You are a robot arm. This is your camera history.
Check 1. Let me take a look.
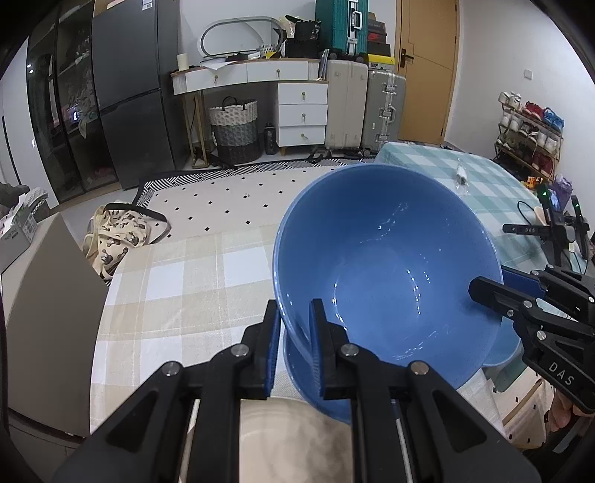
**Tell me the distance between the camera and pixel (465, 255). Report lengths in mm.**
151

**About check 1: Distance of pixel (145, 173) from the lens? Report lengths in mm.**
1338

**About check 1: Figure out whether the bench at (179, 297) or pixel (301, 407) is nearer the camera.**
pixel (301, 407)

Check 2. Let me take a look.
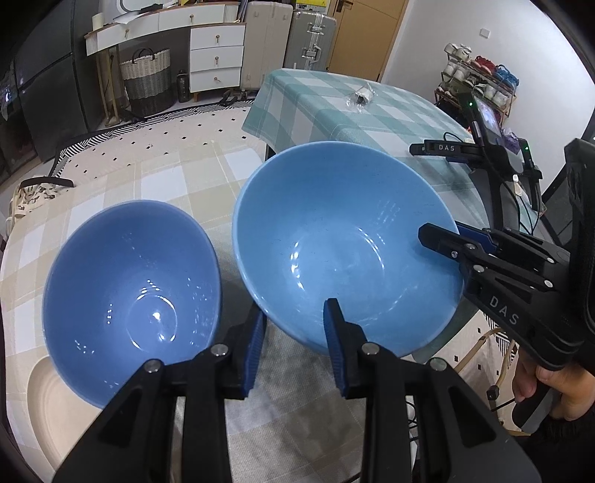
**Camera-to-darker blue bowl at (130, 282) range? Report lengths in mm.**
186

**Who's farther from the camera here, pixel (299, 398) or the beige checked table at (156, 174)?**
beige checked table at (156, 174)

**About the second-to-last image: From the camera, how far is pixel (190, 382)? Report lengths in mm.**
63

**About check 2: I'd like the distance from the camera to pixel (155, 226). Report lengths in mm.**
176

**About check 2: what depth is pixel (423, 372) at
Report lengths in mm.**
64

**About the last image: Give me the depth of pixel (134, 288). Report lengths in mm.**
186

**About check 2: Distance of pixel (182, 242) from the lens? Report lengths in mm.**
175

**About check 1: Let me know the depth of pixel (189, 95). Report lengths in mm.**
1334

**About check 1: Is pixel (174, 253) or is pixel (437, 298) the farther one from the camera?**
pixel (174, 253)

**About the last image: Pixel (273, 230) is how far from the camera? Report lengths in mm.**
172

